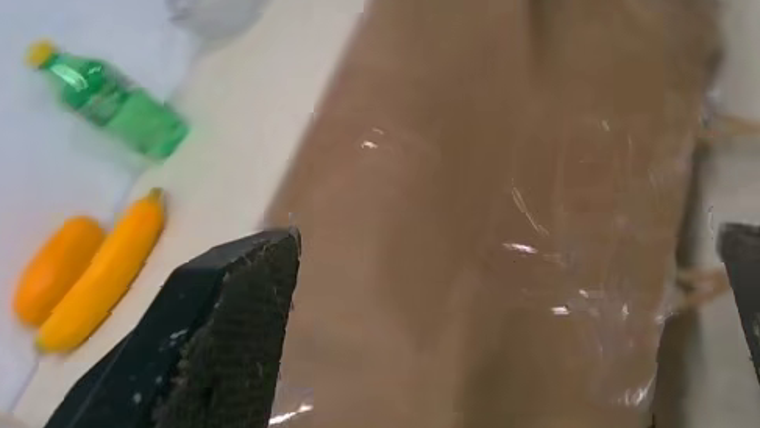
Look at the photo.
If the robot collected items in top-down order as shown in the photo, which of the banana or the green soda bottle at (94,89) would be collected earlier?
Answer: the green soda bottle
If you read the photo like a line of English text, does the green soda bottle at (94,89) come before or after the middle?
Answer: before
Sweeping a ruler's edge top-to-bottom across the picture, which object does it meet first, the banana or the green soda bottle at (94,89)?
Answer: the green soda bottle
